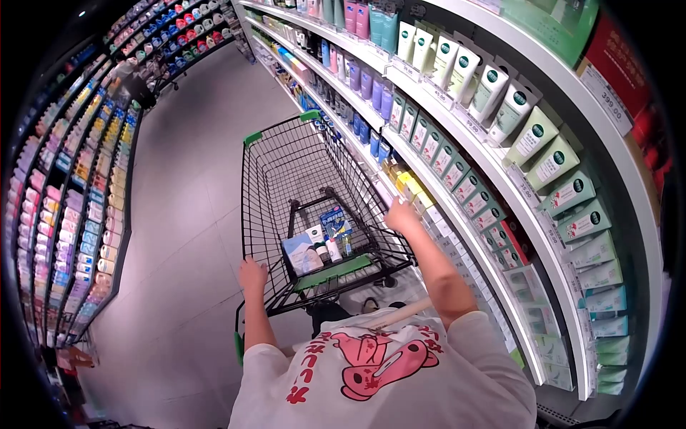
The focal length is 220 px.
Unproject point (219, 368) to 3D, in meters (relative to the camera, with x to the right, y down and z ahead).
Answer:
(-1.070, 1.287, 1.400)

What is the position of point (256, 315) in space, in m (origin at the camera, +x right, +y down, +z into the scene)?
(-0.186, 0.203, 0.427)

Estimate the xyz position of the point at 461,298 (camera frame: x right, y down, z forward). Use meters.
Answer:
(0.202, 0.127, 0.315)

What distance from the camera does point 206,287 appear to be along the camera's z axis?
139.6cm

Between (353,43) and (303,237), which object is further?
(303,237)

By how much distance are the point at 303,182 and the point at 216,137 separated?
1.550 metres

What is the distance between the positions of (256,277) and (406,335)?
362 mm

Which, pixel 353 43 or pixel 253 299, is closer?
pixel 253 299

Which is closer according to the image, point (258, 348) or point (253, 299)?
point (258, 348)

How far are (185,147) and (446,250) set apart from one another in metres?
2.689

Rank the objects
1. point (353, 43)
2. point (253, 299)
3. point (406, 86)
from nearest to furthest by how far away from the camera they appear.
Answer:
point (253, 299) → point (406, 86) → point (353, 43)

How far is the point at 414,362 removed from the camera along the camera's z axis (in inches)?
9.44

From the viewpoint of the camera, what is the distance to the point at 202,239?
1491 mm

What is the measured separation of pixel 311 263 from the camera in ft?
3.066

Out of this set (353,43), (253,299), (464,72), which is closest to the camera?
(464,72)

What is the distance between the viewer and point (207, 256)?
144.4 centimetres

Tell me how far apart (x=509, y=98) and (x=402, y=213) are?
343 mm

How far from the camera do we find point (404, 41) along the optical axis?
1.304 ft

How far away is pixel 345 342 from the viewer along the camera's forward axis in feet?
1.167

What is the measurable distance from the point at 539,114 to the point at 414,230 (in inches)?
13.80

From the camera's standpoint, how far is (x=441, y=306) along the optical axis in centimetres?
35.7

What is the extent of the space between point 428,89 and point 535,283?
22.56 inches

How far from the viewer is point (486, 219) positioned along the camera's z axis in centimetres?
51.3
